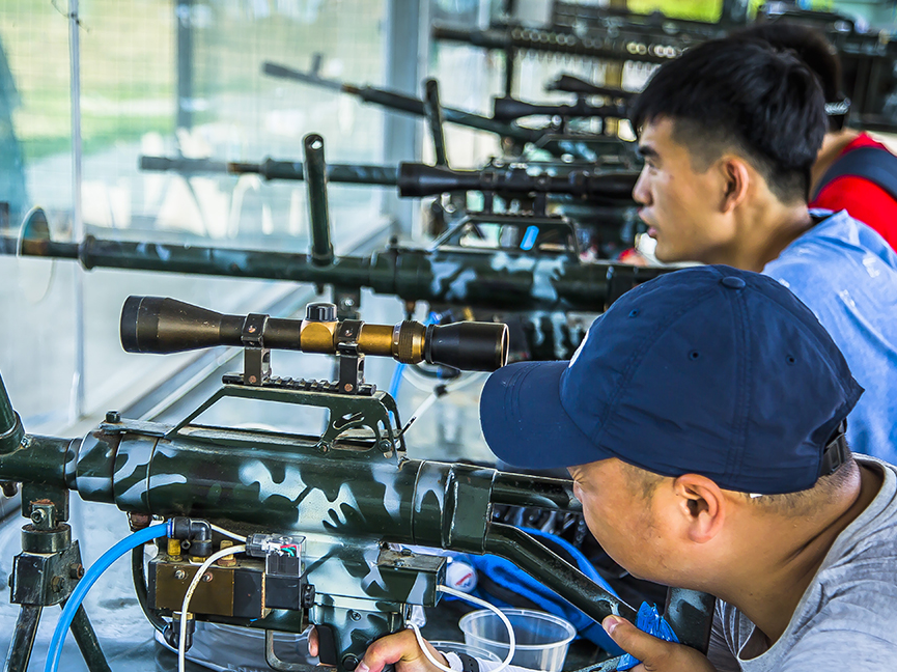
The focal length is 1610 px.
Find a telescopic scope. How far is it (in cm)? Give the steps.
Pixel: (310, 335)
Edges: (121, 322), (507, 348)
Size in the image = √((507 − 121)² + (348 − 322)²) = 387 px
Physical size ≈ 28.4 cm
Distance = focal length × physical size / size in the image = 1610 × 28.4 / 387 = 118.1 cm
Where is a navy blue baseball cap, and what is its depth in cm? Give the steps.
Pixel: (685, 388)
Edges: (481, 407), (850, 374)
Size in the image = √((850 − 481)² + (407 − 374)²) = 370 px
Physical size ≈ 23.4 cm
Distance = focal length × physical size / size in the image = 1610 × 23.4 / 370 = 101.8 cm
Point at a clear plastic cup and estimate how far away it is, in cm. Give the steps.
Pixel: (528, 637)
Edges: (458, 625), (569, 646)
Size in the image = √((569 − 458)² + (646 − 625)²) = 113 px
Physical size ≈ 10.3 cm
Distance = focal length × physical size / size in the image = 1610 × 10.3 / 113 = 146.8 cm
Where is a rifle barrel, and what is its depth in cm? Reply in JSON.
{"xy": [367, 271], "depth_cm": 184.4}
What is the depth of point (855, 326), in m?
1.572
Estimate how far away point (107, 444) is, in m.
1.189
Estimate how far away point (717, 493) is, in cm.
103.7
